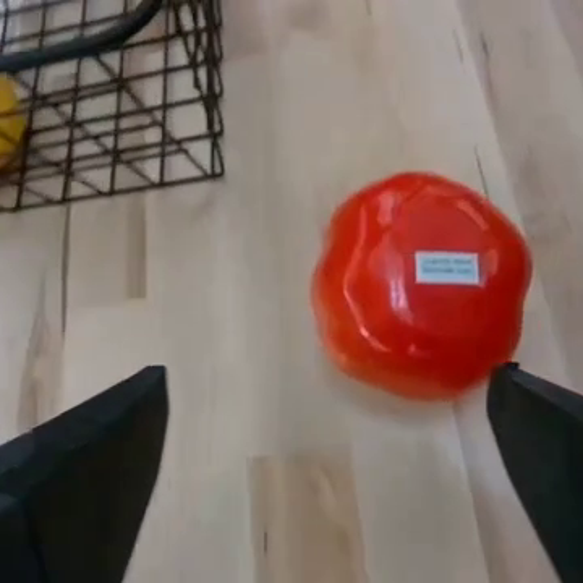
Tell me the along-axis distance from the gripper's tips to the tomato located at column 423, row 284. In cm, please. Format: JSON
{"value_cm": 6.0}
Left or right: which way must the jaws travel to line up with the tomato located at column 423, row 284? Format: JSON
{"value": "right"}
